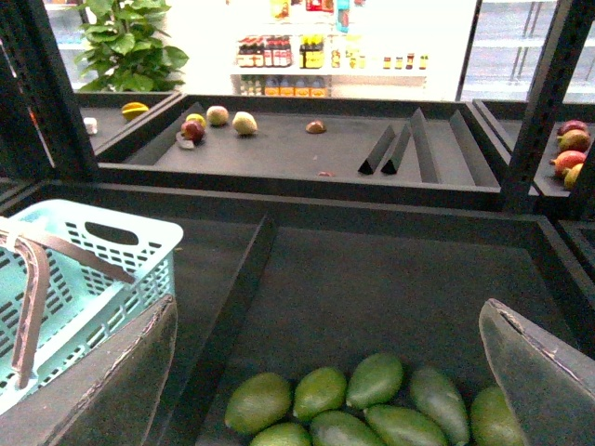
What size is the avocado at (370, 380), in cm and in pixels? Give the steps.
Real size: about 7.5 cm
Opposite edges: (348, 387), (402, 371)
Apparent size = sqrt((402 - 348)^2 + (387 - 371)^2) = 56 px
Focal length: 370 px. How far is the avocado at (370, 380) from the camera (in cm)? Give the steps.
Distance from the camera = focal length * real size / apparent size = 370 * 7.5 / 56 = 49.6 cm
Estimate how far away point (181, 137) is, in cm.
131.6
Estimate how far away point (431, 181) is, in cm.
97.3
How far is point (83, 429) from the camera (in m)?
0.06
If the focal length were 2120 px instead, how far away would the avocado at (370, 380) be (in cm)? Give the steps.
Distance from the camera = focal length * real size / apparent size = 2120 * 7.5 / 56 = 283.9 cm
